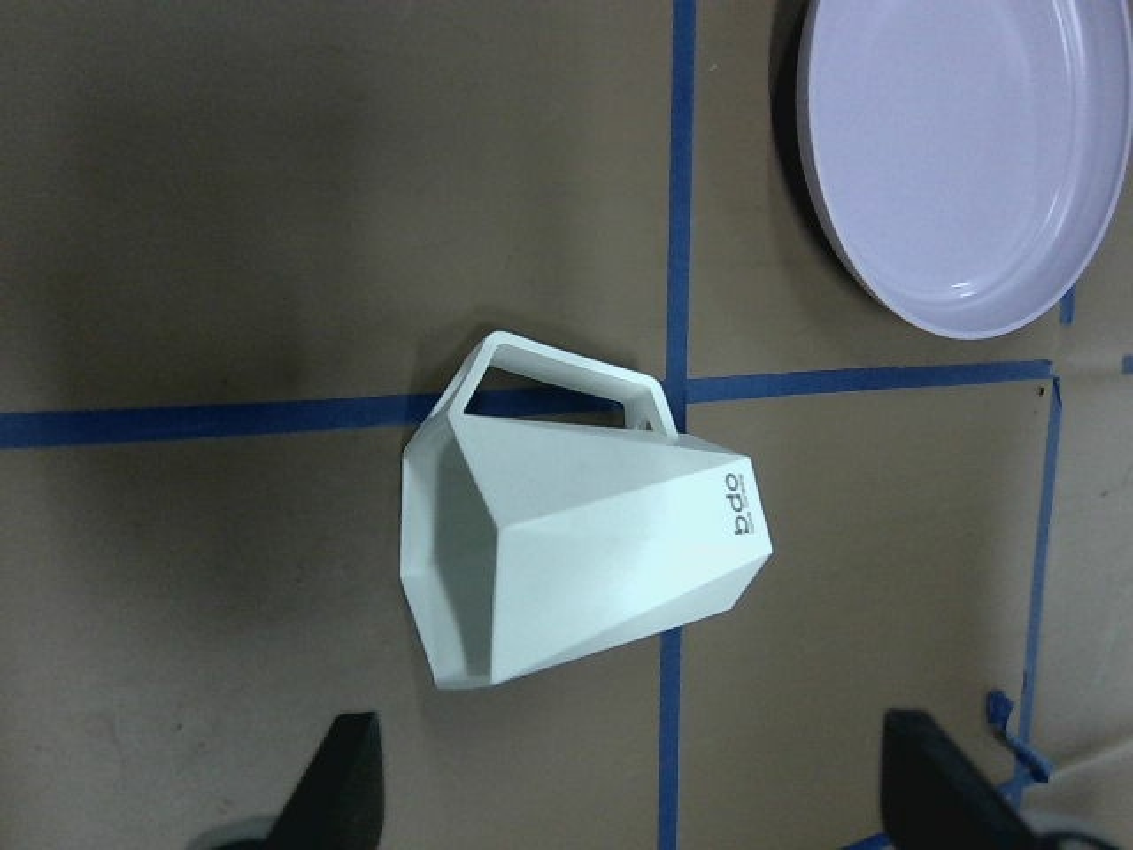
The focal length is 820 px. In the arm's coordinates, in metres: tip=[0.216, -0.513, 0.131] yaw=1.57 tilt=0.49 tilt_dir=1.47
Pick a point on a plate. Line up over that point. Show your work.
Plate: pixel (965, 123)
Spot straight below the gripper: (507, 616)
Offset right in the image ≈ 0.252 m
Offset up in the image ≈ 0.158 m
Image right, in the arm's axes = (cos(yaw), sin(yaw)) = (cos(1.57), sin(1.57)) = (0.001, 1.000)
Image up, in the arm's axes = (-sin(yaw), cos(yaw)) = (-1.000, 0.001)
Move = offset right * image right + offset up * image up = 0.252 * (0.001, 1.000) + 0.158 * (-1.000, 0.001) = (-0.158, 0.252) m
New position = tip + move = (0.216, -0.513) + (-0.158, 0.252) = (0.058, -0.261) m
Distance to move = sqrt((-0.158)^2 + 0.252^2) = 0.297 m
Lined up already (within 0.02 m)? 0.297 >= 0.02, so no
